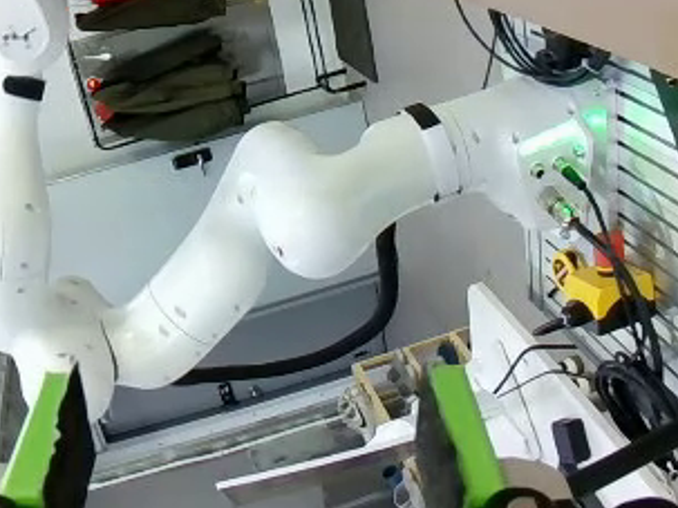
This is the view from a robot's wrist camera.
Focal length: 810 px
depth of the spot at pixel [242, 202]	2.7ft
the spot at pixel [363, 52] depth value	11.9ft
the spot at pixel [115, 220] distance from lens	12.8ft
depth to the spot at pixel [522, 61]	3.0ft
the spot at pixel [164, 415] range from camera	13.2ft
the spot at pixel [363, 52] / the spot at pixel [242, 202] distance	9.7ft
the spot at pixel [139, 72] distance to camera	11.6ft
sensor-to-spot at pixel [72, 211] distance	12.6ft
